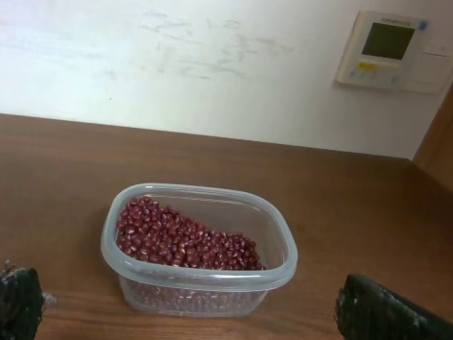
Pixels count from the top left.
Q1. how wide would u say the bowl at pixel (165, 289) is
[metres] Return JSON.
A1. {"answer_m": 0.156}

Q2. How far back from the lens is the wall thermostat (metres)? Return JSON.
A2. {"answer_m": 0.573}

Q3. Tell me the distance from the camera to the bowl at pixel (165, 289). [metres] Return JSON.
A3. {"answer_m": 0.246}

